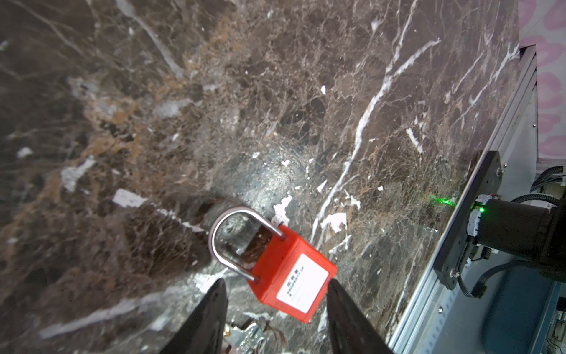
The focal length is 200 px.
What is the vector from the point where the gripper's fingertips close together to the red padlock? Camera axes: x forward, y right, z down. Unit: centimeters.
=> (1.8, 1.0, 0.1)
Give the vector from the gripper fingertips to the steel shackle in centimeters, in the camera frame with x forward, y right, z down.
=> (0.9, -1.8, -3.5)
